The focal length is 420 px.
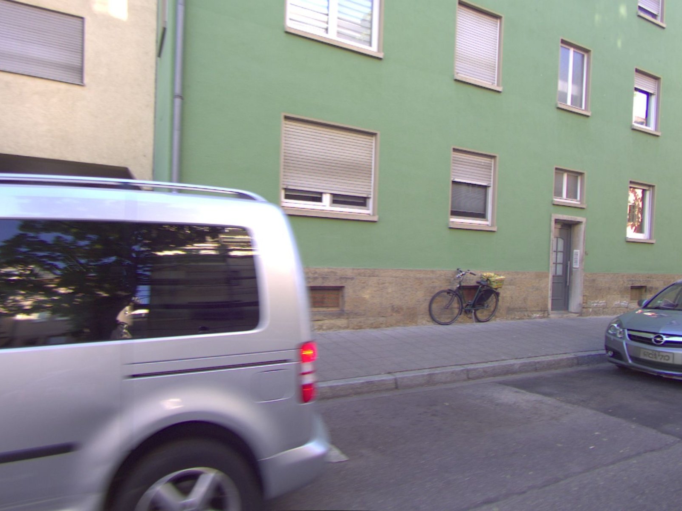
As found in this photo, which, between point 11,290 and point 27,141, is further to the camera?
point 27,141

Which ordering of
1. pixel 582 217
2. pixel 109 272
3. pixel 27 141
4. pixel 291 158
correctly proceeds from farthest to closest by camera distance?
pixel 582 217 > pixel 27 141 > pixel 291 158 > pixel 109 272

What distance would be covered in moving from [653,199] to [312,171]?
10.9 metres

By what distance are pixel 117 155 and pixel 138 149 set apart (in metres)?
0.41

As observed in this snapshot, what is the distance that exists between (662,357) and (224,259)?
19.9ft

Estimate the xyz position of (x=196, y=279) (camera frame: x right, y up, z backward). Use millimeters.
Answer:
(-693, -111, -1992)

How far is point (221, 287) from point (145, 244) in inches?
16.6

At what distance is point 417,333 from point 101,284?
6.25 metres

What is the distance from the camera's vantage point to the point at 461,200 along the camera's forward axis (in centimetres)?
926

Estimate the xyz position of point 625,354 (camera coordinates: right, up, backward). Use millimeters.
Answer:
(3980, -1333, -5987)

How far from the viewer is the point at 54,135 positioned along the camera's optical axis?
8.03m

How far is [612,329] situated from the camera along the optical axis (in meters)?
6.42

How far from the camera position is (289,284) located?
218cm

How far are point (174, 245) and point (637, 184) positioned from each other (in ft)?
46.2

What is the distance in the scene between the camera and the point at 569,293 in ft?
36.4

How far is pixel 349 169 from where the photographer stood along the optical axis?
25.7 ft

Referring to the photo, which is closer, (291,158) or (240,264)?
(240,264)

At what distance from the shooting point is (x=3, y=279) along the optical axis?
6.03ft

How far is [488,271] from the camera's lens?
935cm

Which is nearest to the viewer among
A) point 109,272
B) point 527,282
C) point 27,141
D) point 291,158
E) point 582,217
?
point 109,272

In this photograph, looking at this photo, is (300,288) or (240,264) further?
(300,288)

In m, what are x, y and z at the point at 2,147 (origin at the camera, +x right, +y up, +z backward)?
(-6.30, 1.93, -7.64)

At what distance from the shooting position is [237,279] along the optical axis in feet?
6.83
